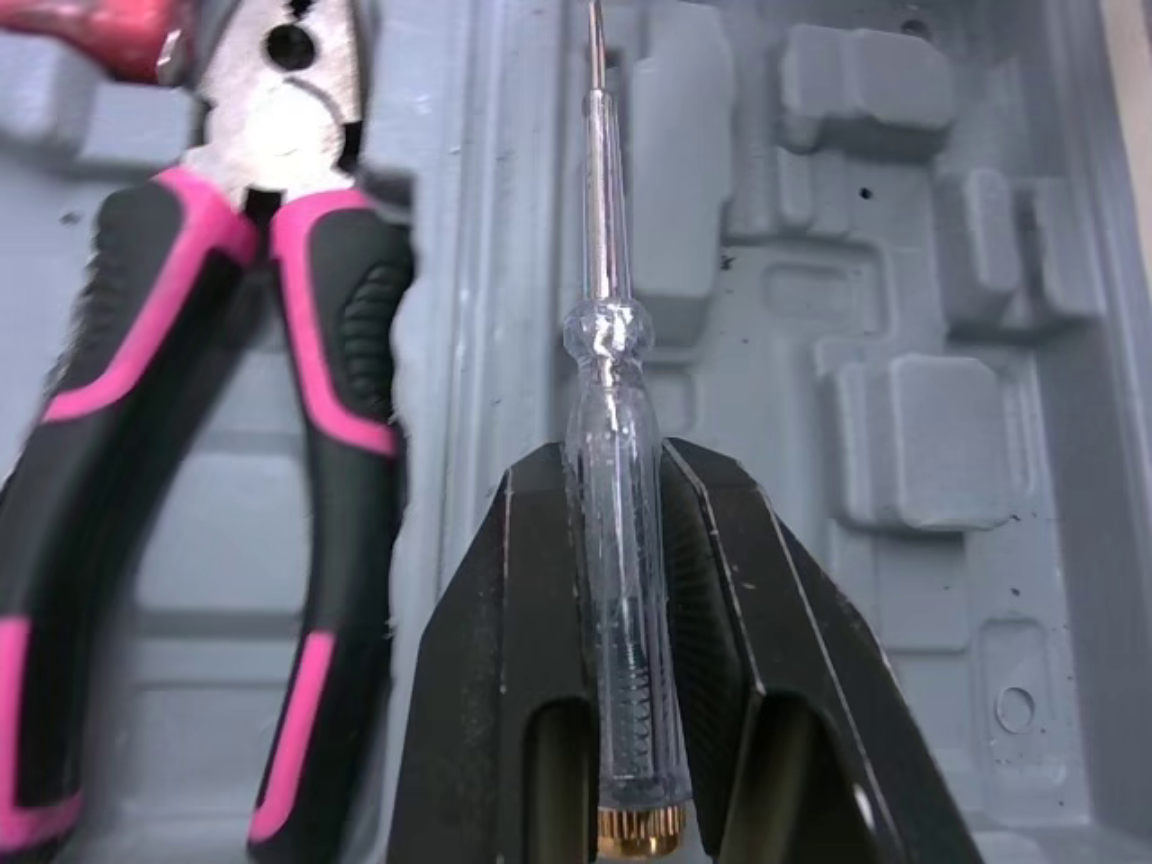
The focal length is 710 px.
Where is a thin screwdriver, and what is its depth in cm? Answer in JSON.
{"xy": [609, 432], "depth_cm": 9.4}
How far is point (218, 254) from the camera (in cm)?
10.8
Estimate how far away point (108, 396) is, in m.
0.099
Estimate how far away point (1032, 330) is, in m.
0.134
